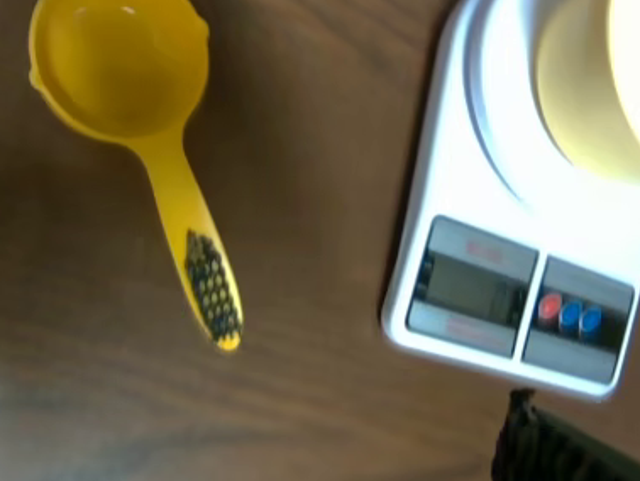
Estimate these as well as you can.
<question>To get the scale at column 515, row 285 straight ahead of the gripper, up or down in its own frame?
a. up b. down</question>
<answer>b.</answer>
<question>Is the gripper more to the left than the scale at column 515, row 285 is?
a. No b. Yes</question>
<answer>b.</answer>
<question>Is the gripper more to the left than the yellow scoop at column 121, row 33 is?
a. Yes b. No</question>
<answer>b.</answer>
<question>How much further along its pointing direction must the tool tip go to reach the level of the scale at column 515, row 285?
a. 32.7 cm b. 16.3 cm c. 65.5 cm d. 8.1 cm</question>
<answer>b.</answer>
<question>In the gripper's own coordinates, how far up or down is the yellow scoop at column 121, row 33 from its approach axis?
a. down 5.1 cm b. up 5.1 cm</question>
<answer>b.</answer>
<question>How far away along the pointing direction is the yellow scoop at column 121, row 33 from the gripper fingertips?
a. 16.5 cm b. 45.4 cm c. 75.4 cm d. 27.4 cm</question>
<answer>a.</answer>
